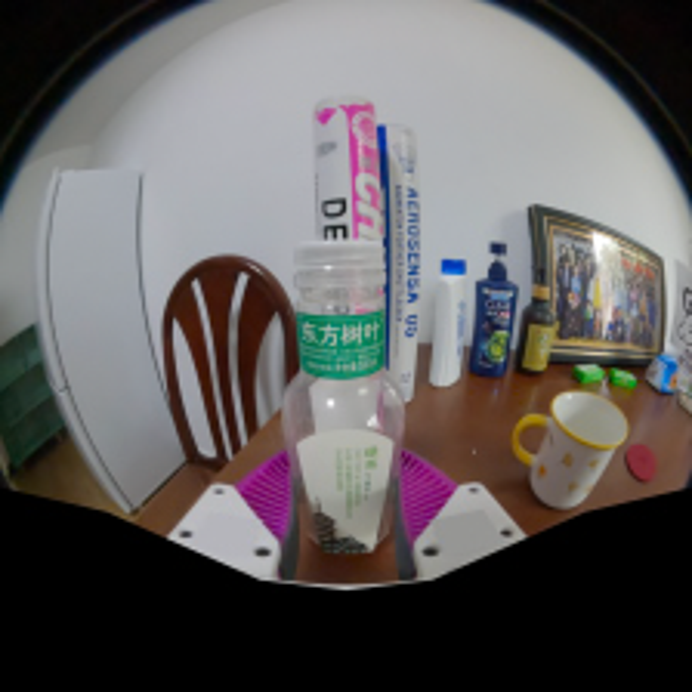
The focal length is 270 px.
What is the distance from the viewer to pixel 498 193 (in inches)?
18.50

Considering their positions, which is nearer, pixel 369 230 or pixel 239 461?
pixel 369 230

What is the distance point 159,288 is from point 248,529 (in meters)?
0.997

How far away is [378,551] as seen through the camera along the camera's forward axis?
16.4 centimetres

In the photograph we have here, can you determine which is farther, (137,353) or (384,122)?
(137,353)

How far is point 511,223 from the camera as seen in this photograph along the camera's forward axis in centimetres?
48.6

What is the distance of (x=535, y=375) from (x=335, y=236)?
457mm

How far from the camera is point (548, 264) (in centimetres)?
42.9

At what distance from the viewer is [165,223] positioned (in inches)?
27.23

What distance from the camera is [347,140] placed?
197 millimetres

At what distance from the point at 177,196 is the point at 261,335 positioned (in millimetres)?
598

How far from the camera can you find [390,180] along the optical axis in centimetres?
27.7

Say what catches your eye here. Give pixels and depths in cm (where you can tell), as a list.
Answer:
- white ceramic mug (573,452)
- counter (480,418): 32.7 cm

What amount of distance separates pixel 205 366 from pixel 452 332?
0.575m

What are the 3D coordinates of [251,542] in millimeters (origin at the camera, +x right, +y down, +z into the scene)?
(-30, 61, 62)

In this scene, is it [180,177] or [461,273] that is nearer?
[461,273]

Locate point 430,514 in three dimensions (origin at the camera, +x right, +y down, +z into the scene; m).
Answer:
(0.030, 0.061, 0.080)

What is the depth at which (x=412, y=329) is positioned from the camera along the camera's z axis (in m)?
0.342
